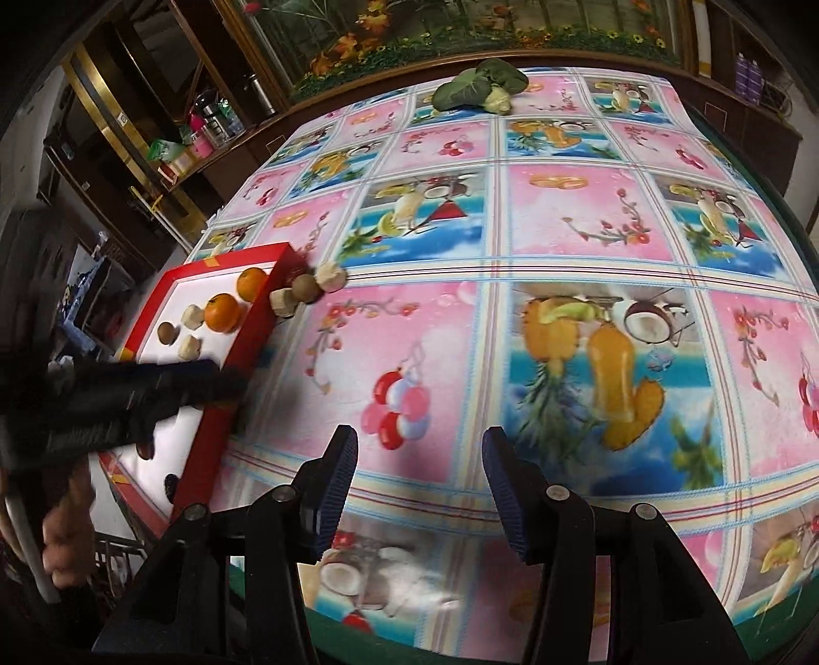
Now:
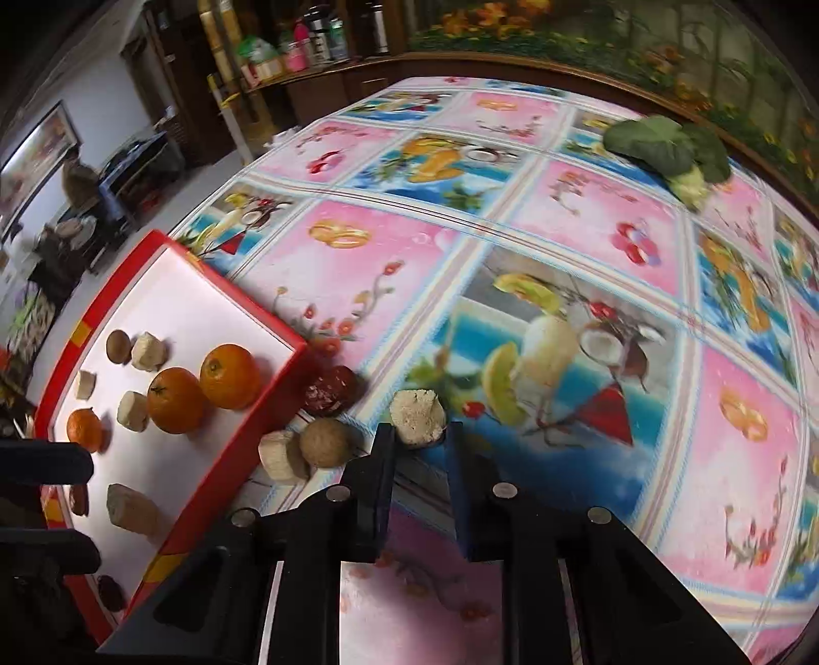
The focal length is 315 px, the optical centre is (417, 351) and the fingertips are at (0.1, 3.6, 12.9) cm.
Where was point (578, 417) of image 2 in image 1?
[430, 219]
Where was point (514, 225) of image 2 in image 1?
[382, 172]
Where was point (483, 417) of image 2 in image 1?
[382, 239]
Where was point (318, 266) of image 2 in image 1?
[285, 235]
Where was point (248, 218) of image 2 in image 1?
[230, 242]
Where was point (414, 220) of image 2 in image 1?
[329, 194]
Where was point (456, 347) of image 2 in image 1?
[363, 225]
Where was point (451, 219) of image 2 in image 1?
[347, 185]
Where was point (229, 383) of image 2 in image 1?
[253, 279]
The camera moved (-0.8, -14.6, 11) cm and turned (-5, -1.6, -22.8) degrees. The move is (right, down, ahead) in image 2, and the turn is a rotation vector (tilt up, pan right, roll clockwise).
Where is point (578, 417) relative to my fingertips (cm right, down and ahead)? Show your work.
In image 1: (430, 219)
Lens distortion: too large to triangulate
Depth by eye ≈ 12.5 cm
Right of the camera ≈ 7.2 cm
Down from the camera ≈ 3.0 cm
Offset = (right, down, depth) − fingertips = (7.2, 3.0, 12.5) − (0.1, 3.6, 12.9) = (7.1, -0.6, -0.4) cm
If I closed now, would that point be between the fingertips? no
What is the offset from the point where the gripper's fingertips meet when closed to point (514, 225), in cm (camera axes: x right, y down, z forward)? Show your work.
In image 1: (382, 172)
Lens distortion: too large to triangulate
Depth by eye ≈ 18.8 cm
Right of the camera ≈ 6.4 cm
Down from the camera ≈ -8.3 cm
Offset = (right, down, depth) − fingertips = (6.4, -8.3, 18.8) − (0.1, 3.6, 12.9) = (6.3, -11.9, 5.9) cm
If I closed now, would that point be between the fingertips? no
